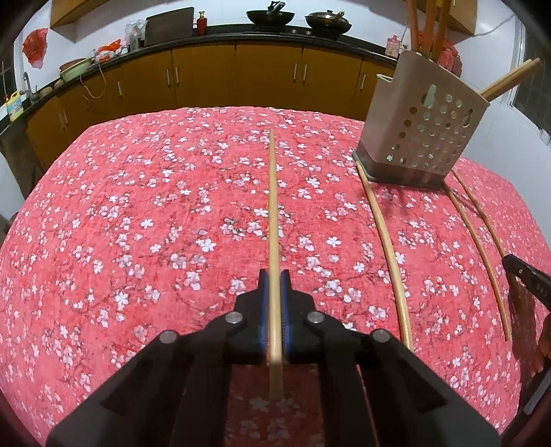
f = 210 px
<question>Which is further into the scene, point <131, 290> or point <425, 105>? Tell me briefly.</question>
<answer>Point <425, 105>.</answer>
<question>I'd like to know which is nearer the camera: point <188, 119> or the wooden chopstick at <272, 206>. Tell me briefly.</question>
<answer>The wooden chopstick at <272, 206>, it seems.</answer>
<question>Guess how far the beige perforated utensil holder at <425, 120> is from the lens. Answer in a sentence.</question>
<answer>It's about 14.7 cm away.</answer>
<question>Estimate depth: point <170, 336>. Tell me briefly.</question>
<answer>Roughly 6.3 cm.</answer>
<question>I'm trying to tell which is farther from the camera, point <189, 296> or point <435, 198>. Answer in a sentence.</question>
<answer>Point <435, 198> is deeper.</answer>
